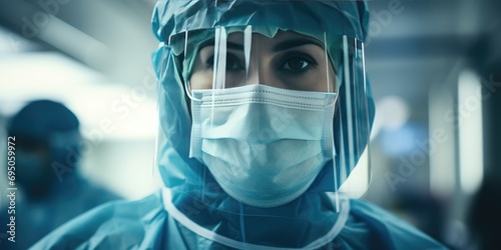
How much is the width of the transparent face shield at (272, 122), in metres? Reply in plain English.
The real width of the transparent face shield at (272, 122) is roughly 0.204 m.

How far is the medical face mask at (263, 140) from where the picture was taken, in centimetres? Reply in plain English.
From the viewpoint of this photo, the medical face mask at (263, 140) is 55.2 cm away.

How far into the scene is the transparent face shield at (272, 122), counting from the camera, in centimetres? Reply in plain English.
From the viewpoint of this photo, the transparent face shield at (272, 122) is 55.5 cm away.

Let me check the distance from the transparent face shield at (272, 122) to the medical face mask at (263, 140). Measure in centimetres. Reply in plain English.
The real-world distance between the transparent face shield at (272, 122) and the medical face mask at (263, 140) is approximately 1.9 cm.

